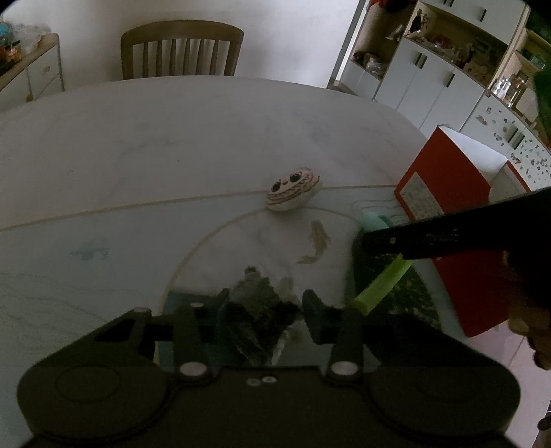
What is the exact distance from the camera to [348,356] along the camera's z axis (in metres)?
0.07

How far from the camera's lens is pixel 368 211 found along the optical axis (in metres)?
0.25

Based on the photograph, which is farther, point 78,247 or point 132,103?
point 132,103

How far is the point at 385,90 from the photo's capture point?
1962mm

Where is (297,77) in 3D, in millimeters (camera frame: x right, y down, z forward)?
(120, -737, 1047)

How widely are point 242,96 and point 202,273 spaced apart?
289 mm

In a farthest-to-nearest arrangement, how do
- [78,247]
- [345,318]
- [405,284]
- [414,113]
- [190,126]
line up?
[414,113], [190,126], [405,284], [78,247], [345,318]

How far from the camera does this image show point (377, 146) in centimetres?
35.0

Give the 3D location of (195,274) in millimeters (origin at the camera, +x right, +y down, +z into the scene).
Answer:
(-54, 29, 171)

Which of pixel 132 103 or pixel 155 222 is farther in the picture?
pixel 132 103

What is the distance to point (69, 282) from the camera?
13.9 cm

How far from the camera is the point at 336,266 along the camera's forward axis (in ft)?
0.66

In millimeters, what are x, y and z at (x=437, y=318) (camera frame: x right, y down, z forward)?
(158, 82, 196)

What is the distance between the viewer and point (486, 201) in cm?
17.0

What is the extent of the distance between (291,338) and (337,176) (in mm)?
185

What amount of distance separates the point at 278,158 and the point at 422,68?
2185 millimetres

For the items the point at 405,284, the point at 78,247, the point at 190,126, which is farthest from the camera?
the point at 190,126

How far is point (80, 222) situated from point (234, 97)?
27.5 centimetres

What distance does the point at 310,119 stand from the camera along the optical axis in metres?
0.34

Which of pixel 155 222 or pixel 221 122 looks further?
pixel 221 122

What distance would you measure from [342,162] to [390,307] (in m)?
0.18

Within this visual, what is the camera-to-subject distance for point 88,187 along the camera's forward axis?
190 mm
